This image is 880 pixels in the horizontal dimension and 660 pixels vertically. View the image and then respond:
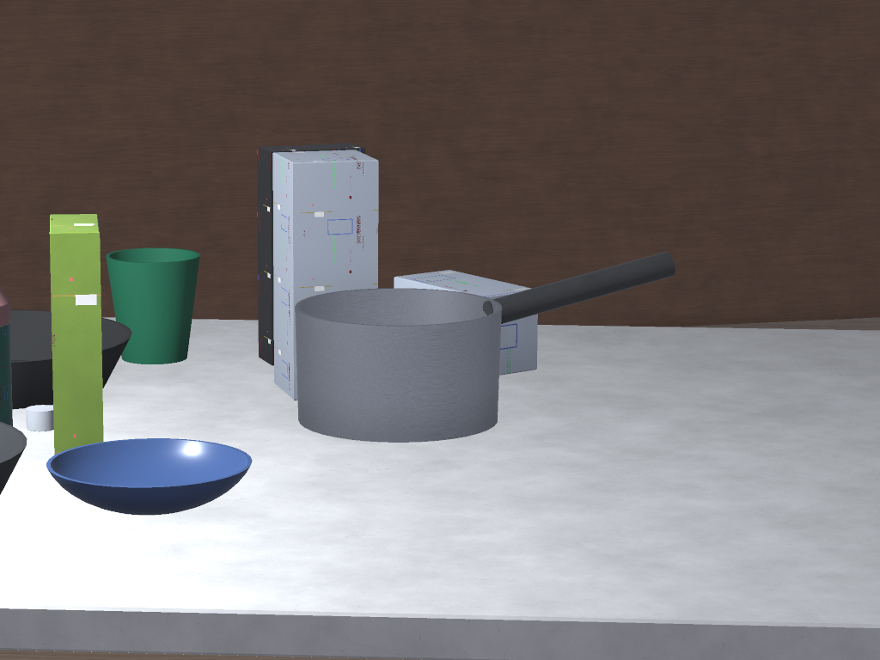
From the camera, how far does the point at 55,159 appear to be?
18.401 ft

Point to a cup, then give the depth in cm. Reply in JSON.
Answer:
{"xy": [154, 301], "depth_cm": 238.7}

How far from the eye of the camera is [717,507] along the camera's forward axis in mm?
1924

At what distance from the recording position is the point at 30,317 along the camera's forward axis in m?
2.415

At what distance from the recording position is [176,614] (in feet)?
5.483

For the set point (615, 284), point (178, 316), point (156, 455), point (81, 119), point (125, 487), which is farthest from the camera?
point (81, 119)

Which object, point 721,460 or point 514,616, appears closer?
point 514,616

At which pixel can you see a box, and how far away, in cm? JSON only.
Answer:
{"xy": [76, 330], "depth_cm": 200.6}

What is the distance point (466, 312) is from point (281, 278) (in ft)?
0.549

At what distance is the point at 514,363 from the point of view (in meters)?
2.377

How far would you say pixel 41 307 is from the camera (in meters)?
5.660

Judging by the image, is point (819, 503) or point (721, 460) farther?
point (721, 460)

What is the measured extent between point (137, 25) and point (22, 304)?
642 millimetres

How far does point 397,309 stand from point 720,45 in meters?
3.793

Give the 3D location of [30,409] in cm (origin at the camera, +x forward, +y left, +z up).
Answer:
(214.8, 33.1, -6.4)

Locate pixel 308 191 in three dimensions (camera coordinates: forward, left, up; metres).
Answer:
(2.232, 0.111, 0.117)

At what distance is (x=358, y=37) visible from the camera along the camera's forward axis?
18.791 ft

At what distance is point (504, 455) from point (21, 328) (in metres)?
0.555

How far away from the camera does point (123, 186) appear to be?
5.657 meters
